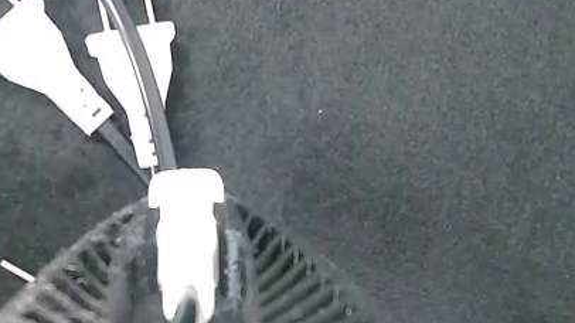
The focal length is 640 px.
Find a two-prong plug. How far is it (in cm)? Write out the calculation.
Pixel: (184, 259)
Endpoints: (157, 247), (217, 247)
Span in pixels = 217 − 157 = 60 px
True span ≈ 1.1 cm
Depth = focal length × true span / span in pixels = 640 × 1.1 / 60 = 11.7 cm
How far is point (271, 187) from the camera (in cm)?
18.7
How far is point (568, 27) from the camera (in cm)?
19.9
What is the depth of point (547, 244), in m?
0.20
